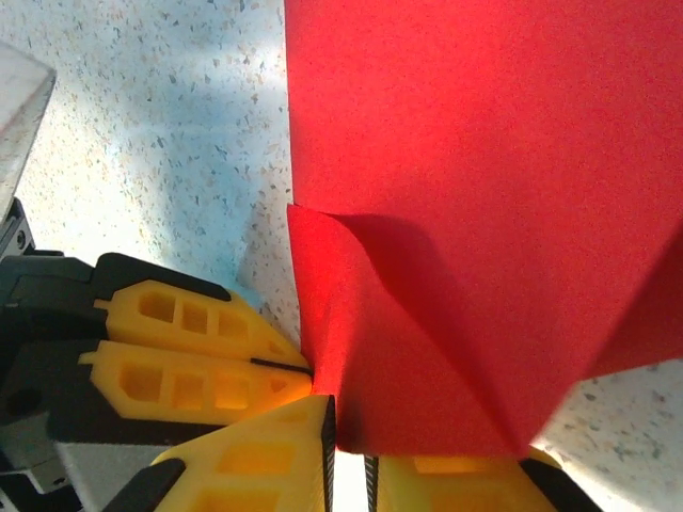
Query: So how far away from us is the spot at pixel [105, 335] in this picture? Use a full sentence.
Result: The camera is separated from the spot at pixel [105, 335] by 106 millimeters.
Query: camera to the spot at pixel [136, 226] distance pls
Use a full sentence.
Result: The camera is separated from the spot at pixel [136, 226] by 197 millimeters.
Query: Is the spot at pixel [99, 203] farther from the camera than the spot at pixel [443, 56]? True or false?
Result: True.
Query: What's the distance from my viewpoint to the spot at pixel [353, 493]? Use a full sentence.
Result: Measured from the camera, the spot at pixel [353, 493] is 140 millimeters away.
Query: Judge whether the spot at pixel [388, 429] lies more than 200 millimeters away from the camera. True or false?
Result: False.
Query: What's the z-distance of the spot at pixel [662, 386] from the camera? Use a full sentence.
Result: The range from the camera to the spot at pixel [662, 386] is 72 millimeters.
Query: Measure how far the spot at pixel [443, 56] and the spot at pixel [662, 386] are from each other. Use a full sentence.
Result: The real-world distance between the spot at pixel [443, 56] and the spot at pixel [662, 386] is approximately 71 millimeters.
